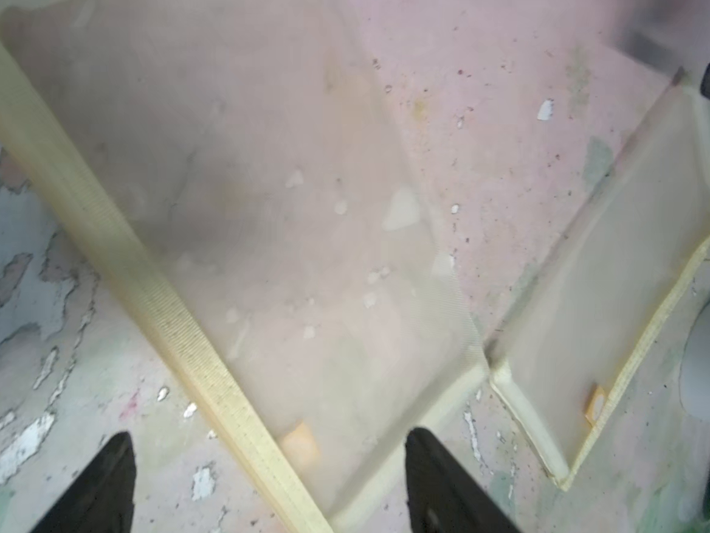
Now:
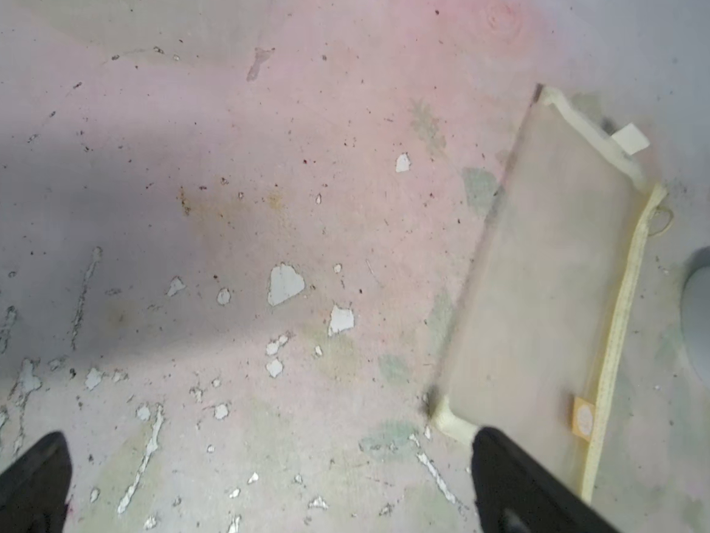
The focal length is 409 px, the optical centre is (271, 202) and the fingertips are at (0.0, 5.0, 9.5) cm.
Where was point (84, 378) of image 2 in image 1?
[174, 259]
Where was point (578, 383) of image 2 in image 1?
[603, 375]
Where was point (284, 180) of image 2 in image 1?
[435, 87]
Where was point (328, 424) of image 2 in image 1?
[401, 368]
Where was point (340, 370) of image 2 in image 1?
[426, 317]
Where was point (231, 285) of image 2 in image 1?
[352, 195]
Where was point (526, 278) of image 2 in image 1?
[601, 269]
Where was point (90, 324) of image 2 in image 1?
[194, 196]
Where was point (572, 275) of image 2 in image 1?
[633, 278]
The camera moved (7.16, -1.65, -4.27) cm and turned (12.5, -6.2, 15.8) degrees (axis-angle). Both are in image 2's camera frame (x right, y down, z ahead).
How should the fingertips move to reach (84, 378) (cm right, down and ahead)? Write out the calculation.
Match in image 1: (174, 259)
Lens distortion: small
With the camera's turn undone = (174, 259) rotated by (-12.5, 6.2, -15.8) degrees = (247, 371)
Parallax in x = 247 − 84 = 163 px
Pixels from centre = 247 − 271 = -24 px
Depth = (focal length × move right − pixels from centre × move ahead) / parallax = (409 × 7.16 − (-24) × (-4.27)) / 163 = (2928.44 − 102.48) / 163 = 2825.96 / 163 = 17.3 cm
Right of the camera ≈ -7.9 cm
Down from the camera ≈ 6.9 cm
Offset = (right, down, depth) − fingertips = (-7.9, 6.9, 17.3) − (0.0, 5.0, 9.5) = (-7.9, 1.9, 7.8) cm
If I closed now, would that point be between the fingertips? no
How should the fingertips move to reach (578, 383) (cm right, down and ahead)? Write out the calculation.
Match in image 1: (603, 375)
Lens distortion: small
With the camera's turn undone = (603, 375) rotated by (-12.5, 6.2, -15.8) degrees = (785, 387)
Parallax in x = 785 − 578 = 207 px
Pixels from centre = 785 − 271 = 514 px
Depth = (focal length × move right − pixels from centre × move ahead) / parallax = (409 × 7.16 − 514 × (-4.27)) / 207 = (2928.44 − (-2194.78)) / 207 = 5123.22 / 207 = 24.7 cm
Right of the camera ≈ 18.6 cm
Down from the camera ≈ 10.1 cm
Offset = (right, down, depth) − fingertips = (18.6, 10.1, 24.7) − (0.0, 5.0, 9.5) = (18.6, 5.1, 15.2) cm
If I closed now, would that point be between the fingertips? no
